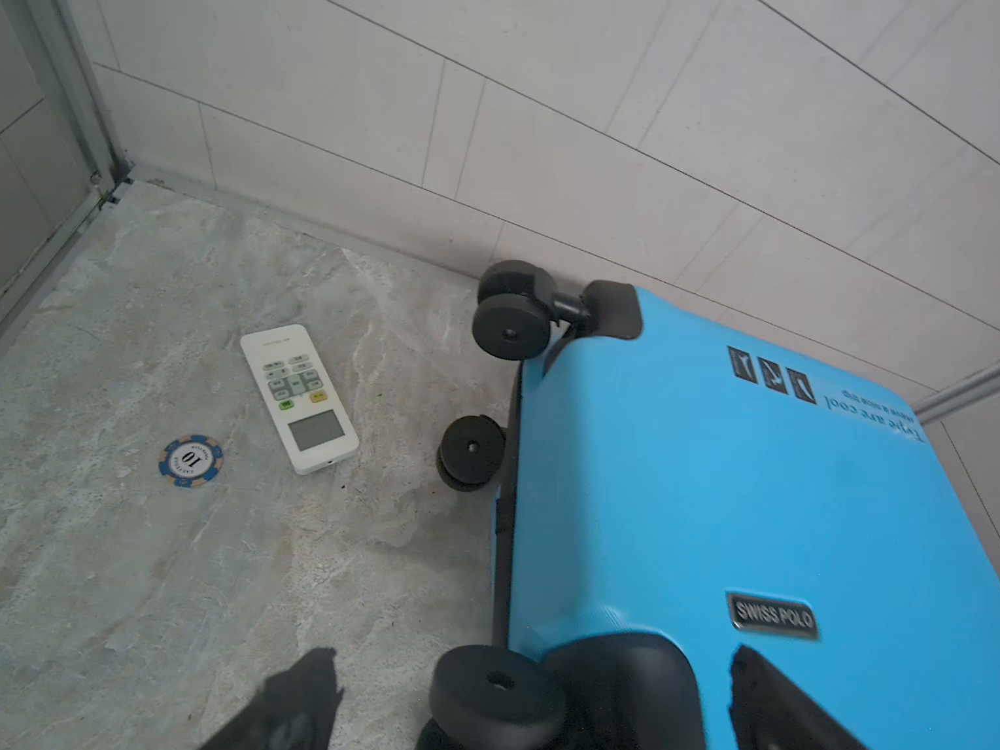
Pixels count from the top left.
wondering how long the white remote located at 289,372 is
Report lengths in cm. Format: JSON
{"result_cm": 13}
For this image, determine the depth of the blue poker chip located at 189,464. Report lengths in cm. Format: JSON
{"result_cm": 34}
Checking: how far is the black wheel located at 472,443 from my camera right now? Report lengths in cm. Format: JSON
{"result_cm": 40}
